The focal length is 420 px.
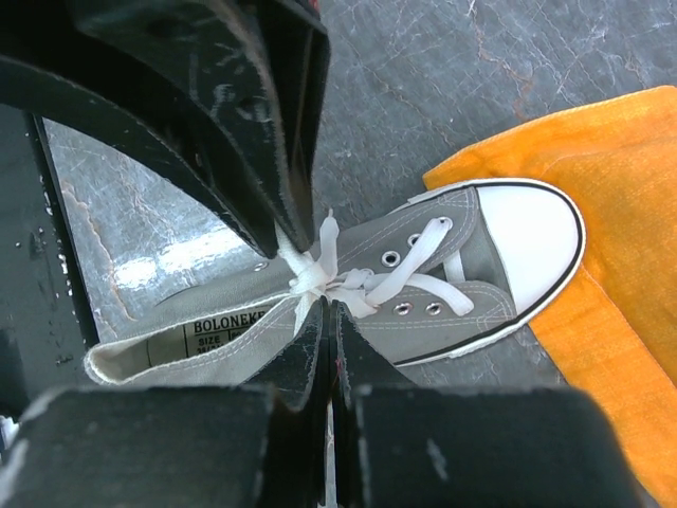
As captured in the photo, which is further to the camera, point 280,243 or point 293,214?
point 280,243

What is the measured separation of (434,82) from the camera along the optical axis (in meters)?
0.271

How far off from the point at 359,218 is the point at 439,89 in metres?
0.102

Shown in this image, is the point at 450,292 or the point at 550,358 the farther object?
the point at 550,358

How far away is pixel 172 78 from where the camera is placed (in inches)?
3.32

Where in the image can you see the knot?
[309,277]

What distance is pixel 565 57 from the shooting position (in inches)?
10.73

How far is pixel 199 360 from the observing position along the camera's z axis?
192 mm

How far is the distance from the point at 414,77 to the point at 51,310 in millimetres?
272

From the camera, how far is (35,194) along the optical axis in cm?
26.0

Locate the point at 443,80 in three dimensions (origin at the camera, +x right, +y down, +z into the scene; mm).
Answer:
(71, -114, 271)

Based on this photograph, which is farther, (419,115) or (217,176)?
(419,115)

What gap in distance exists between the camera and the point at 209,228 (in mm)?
258

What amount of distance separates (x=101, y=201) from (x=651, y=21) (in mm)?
381

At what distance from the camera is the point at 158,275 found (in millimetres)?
254

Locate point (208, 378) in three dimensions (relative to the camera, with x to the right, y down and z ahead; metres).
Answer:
(-0.060, 0.058, 0.195)

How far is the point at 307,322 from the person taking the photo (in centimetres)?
12.3
